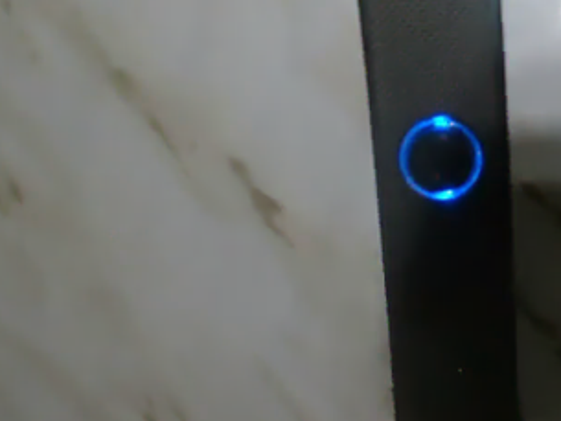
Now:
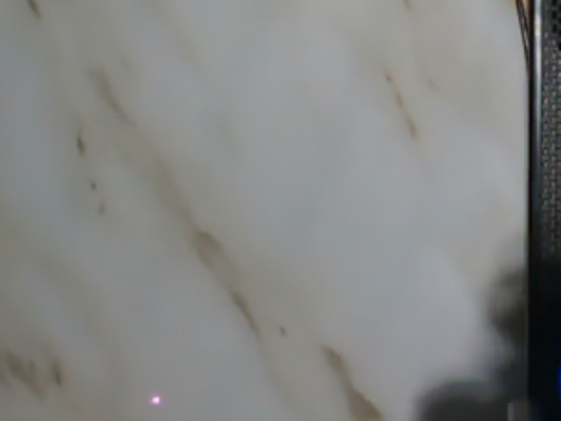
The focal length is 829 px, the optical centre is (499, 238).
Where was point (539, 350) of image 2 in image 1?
[382, 137]
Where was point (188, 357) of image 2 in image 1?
[120, 171]
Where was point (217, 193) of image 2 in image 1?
[127, 36]
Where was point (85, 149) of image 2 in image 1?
[12, 5]
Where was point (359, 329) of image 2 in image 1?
[255, 141]
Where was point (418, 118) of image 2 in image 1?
out of view
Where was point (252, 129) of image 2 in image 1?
out of view
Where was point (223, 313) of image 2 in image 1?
[144, 134]
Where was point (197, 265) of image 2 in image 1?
[118, 96]
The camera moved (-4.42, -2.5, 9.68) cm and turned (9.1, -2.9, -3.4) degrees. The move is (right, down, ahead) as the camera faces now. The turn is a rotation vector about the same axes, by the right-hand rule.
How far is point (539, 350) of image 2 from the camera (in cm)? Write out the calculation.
Same point in image 1: (382, 137)
Lens distortion: small
Without the rotation = (382, 137) rotated by (-9.1, 2.9, 3.4) degrees = (427, 264)
Disparity in x = 427 - 539 = -112 px
Pixels from centre = 427 - 499 = -72 px
Depth = (focal length × move right - pixels from centre × move ahead) / disparity = (829 × (-4.42) - (-72) × 9.68) / (-112) = (-3664.18 - (-696.96)) / (-112) = -2967.22 / (-112) = 26.5 cm
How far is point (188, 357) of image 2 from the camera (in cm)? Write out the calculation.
Same point in image 1: (120, 171)
Lens distortion: small
Without the rotation = (120, 171) rotated by (-9.1, 2.9, 3.4) degrees = (171, 282)
Disparity in y = 282 - 357 = -75 px
Pixels from centre = 282 - 238 = 44 px
Depth = (focal length × move down - pixels from centre × move ahead) / disparity = (829 × (-2.5) - 44 × 9.68) / (-75) = (-2072.5 - 425.92) / (-75) = -2498.42 / (-75) = 33.3 cm
